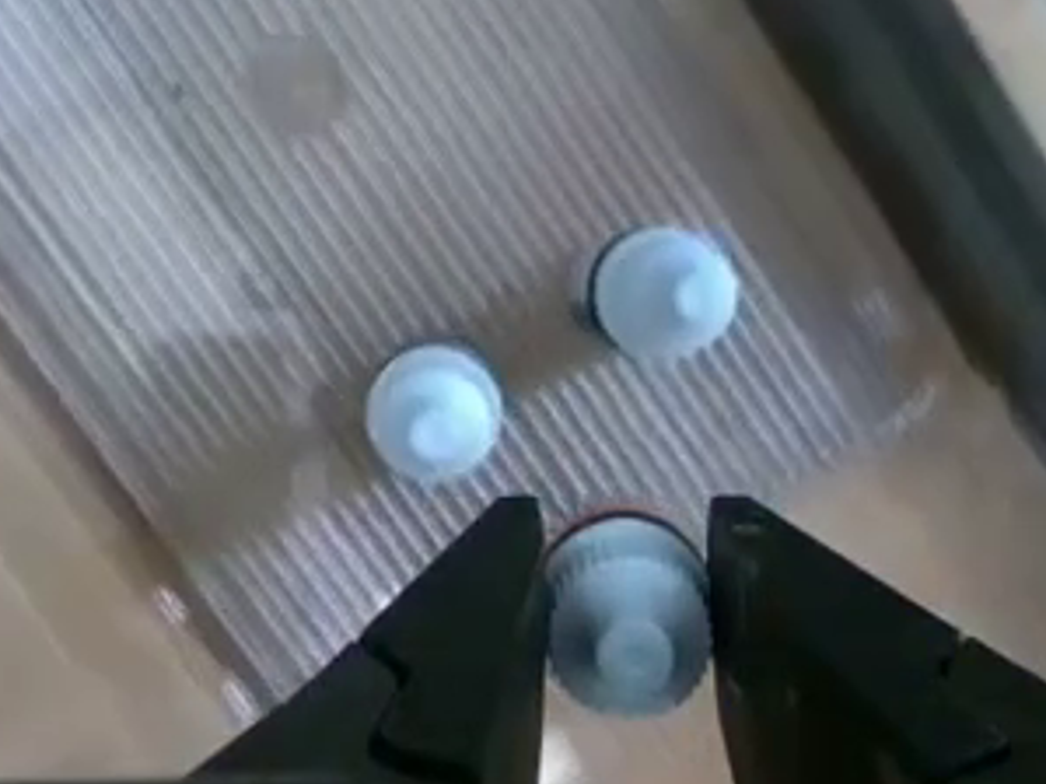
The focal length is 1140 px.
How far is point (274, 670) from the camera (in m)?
0.183
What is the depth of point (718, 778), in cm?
19.1
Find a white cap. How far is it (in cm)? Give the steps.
Position in the image: (432, 397)
Endpoints: (365, 413), (502, 413)
Span in pixels = 502 − 365 = 137 px
True span ≈ 2.2 cm
Distance from the camera = focal length × true span ÷ span in pixels = 1140 × 2.2 ÷ 137 = 18.3 cm
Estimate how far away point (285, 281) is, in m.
0.180
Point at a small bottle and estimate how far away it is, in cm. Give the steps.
Position in the image: (627, 575)
Endpoints: (623, 515), (633, 714)
Span in pixels = √((633 − 623)² + (714 − 515)²) = 199 px
True span ≈ 1.8 cm
Distance from the camera = focal length × true span ÷ span in pixels = 1140 × 1.8 ÷ 199 = 10.3 cm
